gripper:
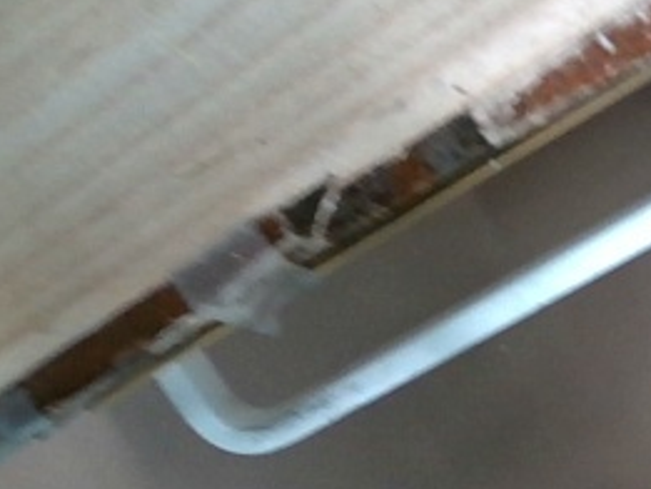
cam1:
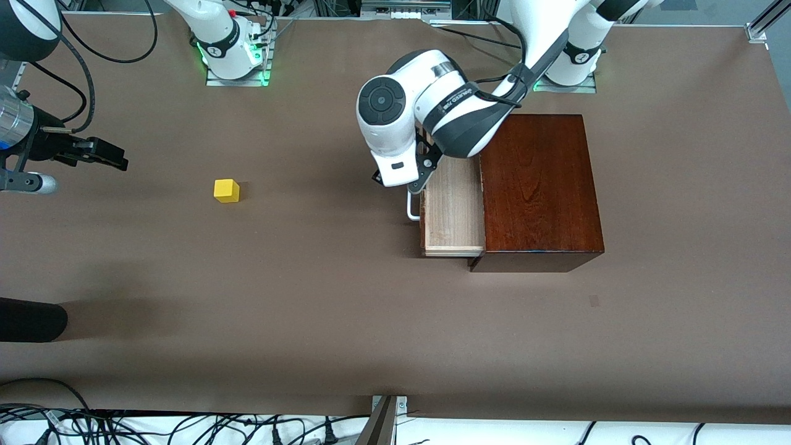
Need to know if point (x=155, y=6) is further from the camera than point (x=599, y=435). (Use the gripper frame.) No.
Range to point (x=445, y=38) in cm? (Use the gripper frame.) 22.8
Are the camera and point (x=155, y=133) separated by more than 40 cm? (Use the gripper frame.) No.
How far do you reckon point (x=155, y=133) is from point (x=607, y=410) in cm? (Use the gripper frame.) 19.8
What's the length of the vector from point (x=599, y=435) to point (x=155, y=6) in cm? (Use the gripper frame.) 22.2
